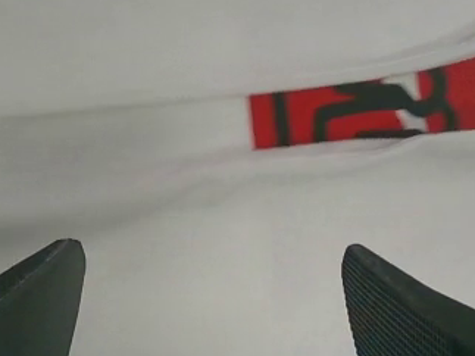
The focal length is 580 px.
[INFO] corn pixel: Corn not visible
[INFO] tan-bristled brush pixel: No tan-bristled brush in view
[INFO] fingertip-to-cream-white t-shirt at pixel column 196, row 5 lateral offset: Left: 7 millimeters
